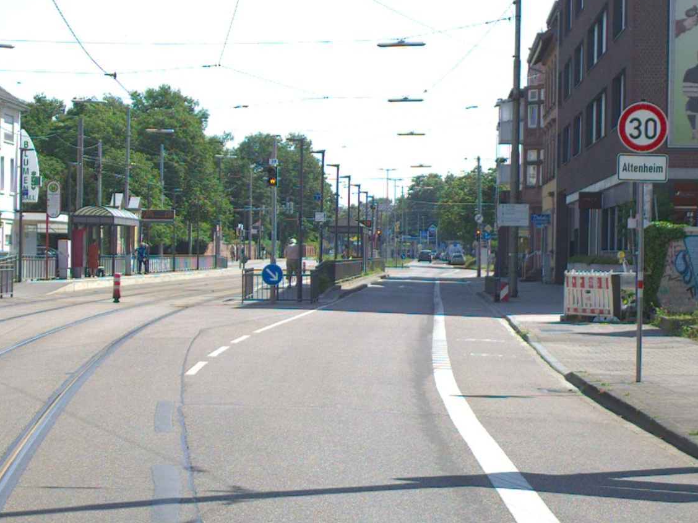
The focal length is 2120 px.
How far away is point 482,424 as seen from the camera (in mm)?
19597

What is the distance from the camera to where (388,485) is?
45.6 ft

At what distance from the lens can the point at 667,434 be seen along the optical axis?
19329 mm

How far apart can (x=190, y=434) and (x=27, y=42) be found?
196ft

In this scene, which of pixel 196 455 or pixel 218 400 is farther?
pixel 218 400

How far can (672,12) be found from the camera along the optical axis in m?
63.4

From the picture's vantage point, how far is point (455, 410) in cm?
2120

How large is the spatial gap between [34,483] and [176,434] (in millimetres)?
3976

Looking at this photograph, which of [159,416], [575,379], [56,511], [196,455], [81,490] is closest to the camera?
[56,511]

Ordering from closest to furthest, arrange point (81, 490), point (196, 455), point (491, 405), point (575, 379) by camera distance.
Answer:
point (81, 490)
point (196, 455)
point (491, 405)
point (575, 379)

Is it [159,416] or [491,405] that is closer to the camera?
[159,416]

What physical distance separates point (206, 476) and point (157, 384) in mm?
9089

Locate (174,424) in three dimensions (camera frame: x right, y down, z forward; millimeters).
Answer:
(-1497, 1391, 18154)

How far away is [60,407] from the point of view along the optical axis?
2008cm

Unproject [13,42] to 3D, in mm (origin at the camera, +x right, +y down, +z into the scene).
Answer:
(-11954, -7755, 75489)

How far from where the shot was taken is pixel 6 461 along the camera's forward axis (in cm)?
1486

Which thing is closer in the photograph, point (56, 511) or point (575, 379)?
point (56, 511)

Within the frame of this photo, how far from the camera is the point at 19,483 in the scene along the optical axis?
14030mm

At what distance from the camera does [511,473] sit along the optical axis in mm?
15066

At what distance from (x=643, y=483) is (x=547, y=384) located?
455 inches

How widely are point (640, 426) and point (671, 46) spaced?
146 feet

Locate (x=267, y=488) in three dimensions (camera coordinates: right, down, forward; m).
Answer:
(-0.52, 1.44, 13.58)

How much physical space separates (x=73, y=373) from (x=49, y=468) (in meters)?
10.8
